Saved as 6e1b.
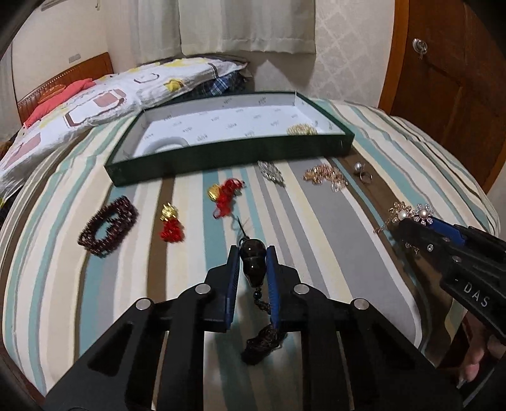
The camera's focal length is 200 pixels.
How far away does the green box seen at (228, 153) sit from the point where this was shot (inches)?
8.5 inches

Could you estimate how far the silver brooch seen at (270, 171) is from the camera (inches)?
8.7 inches

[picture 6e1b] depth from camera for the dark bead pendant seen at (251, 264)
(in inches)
4.5 inches

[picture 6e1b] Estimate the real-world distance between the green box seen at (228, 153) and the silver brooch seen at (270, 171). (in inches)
2.1 inches

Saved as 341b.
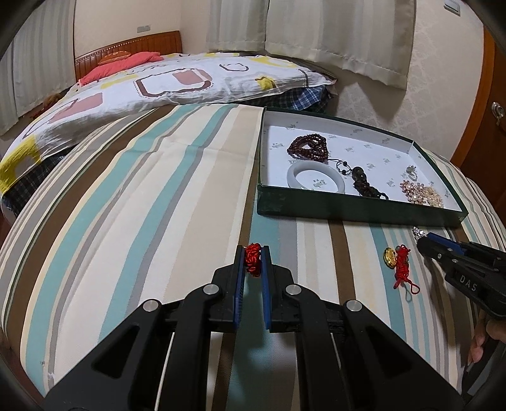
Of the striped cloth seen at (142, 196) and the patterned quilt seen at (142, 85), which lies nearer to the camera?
the striped cloth

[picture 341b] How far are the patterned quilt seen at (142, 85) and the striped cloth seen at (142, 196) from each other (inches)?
20.7 inches

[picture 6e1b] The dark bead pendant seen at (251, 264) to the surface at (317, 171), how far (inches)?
6.0 inches

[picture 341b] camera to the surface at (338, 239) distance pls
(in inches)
6.5 inches

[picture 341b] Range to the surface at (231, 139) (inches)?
11.0 inches

